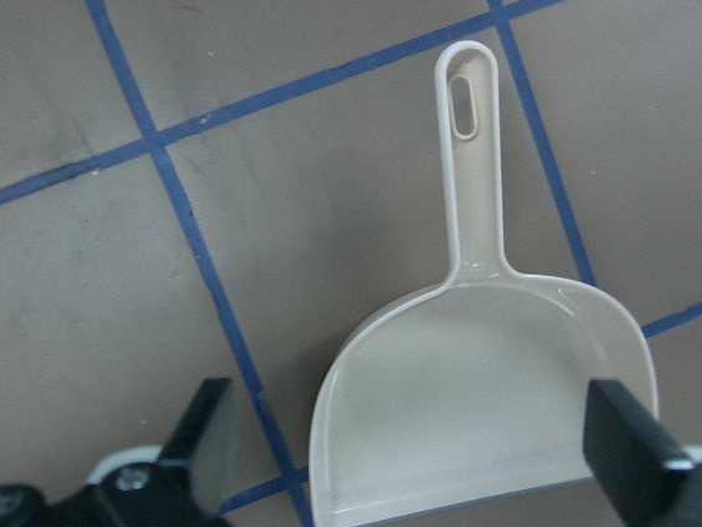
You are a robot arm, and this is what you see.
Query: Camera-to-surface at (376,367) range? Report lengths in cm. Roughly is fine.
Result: 38 cm.
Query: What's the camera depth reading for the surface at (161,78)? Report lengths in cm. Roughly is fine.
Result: 37 cm.
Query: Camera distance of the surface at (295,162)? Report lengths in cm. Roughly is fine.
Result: 38 cm.
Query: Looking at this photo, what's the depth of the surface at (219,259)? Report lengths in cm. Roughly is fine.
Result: 37 cm.
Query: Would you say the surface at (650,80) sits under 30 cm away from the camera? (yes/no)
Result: No.
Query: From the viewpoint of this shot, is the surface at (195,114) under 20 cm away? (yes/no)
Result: No.
